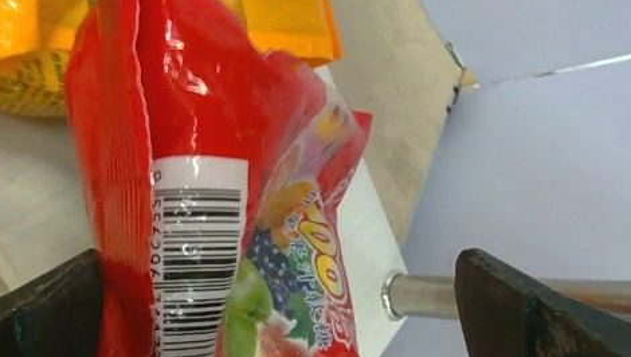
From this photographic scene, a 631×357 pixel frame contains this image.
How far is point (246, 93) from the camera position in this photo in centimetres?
11.4

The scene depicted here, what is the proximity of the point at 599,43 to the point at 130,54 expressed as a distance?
55.3 centimetres

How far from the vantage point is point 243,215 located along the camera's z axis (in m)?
0.11

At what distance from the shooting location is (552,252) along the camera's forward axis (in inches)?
17.93

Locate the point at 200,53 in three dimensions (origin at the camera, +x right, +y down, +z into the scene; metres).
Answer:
(-0.021, -0.023, 0.107)

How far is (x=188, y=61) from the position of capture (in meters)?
0.10

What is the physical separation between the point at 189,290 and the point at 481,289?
0.214 feet

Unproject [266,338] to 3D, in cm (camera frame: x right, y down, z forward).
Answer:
(-1.5, 5.0, 17.9)

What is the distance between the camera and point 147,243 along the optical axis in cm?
10.4

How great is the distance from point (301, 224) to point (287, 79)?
3.56 inches

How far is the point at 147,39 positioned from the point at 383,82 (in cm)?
39.9

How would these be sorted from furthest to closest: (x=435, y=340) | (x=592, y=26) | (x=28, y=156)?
1. (x=592, y=26)
2. (x=435, y=340)
3. (x=28, y=156)

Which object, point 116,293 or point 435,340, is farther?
point 435,340

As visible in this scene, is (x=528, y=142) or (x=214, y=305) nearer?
(x=214, y=305)

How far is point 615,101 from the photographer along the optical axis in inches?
20.76

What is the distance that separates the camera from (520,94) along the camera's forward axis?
0.60m

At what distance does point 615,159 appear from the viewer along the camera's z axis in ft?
1.59

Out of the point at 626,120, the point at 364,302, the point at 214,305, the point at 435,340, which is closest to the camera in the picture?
the point at 214,305

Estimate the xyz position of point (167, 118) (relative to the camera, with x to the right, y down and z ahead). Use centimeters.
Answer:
(-2.6, -1.1, 10.3)

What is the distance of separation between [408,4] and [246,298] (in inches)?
16.43

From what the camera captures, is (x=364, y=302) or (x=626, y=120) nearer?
(x=364, y=302)

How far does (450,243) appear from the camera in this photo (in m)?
0.51

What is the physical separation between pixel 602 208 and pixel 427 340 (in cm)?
17.0
